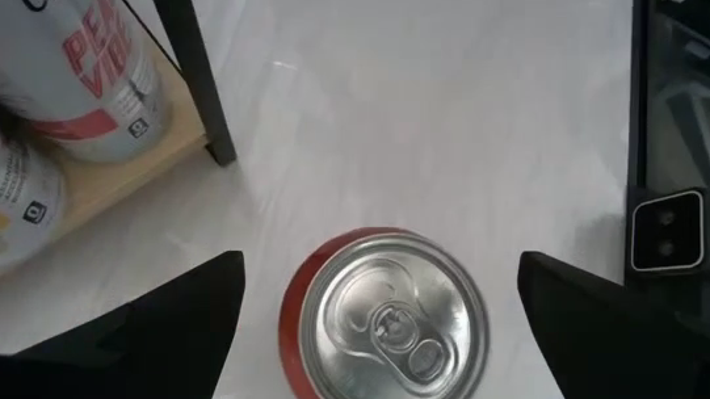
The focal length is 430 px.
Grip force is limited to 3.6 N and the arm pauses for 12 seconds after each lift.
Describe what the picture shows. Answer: A gripper's view looks down on the silver lid of a red can on a light surface, with printed white containers on a wooden shelf at the upper left and a dark object along the right edge.
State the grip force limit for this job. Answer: The grip force limit is 3.6 N.
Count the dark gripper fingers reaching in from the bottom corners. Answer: Two fingers
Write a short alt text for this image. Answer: A red can with a silver top stands on a pale surface between two dark gripper fingers.
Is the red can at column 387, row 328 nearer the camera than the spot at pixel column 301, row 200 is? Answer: Yes.
